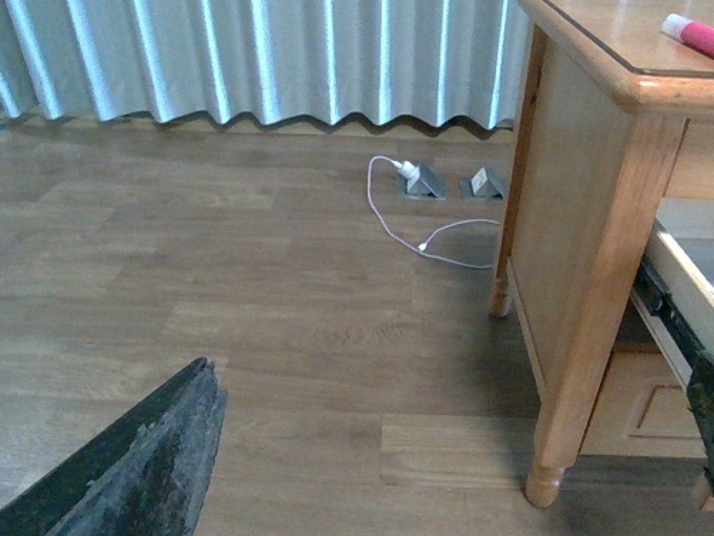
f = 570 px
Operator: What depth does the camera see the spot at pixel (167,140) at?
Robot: Around 1648mm.
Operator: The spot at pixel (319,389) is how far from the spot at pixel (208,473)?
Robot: Around 755mm.
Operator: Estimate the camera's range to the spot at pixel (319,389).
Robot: Around 840mm.
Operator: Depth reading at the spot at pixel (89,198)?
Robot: Around 1351mm.
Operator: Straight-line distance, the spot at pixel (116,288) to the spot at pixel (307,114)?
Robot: Around 847mm.
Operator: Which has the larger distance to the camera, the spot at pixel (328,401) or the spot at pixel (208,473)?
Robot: The spot at pixel (328,401).
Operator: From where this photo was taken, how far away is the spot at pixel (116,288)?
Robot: Around 1055mm.
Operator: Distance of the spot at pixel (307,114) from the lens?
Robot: Around 1684mm.
